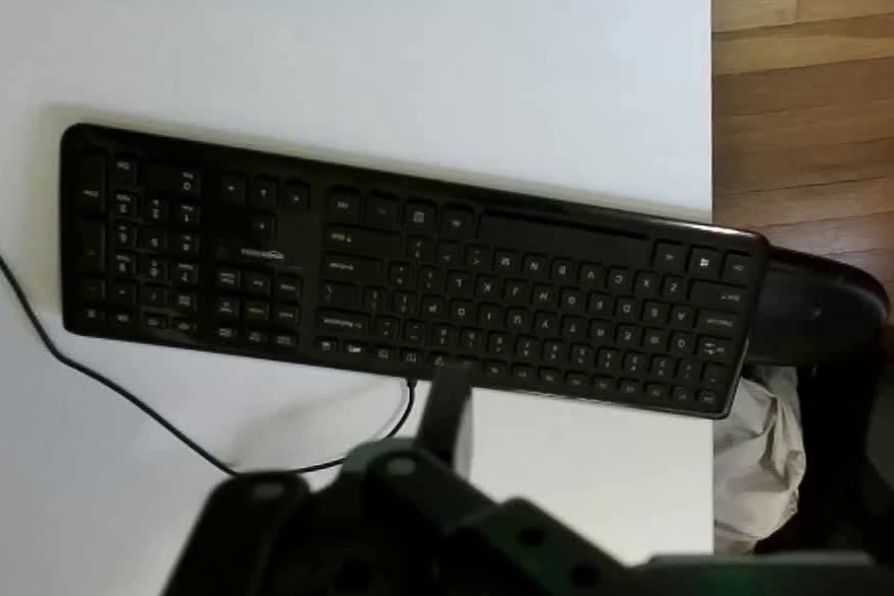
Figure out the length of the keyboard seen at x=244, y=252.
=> roughly 0.449 meters
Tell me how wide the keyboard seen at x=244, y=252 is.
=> roughly 0.135 meters
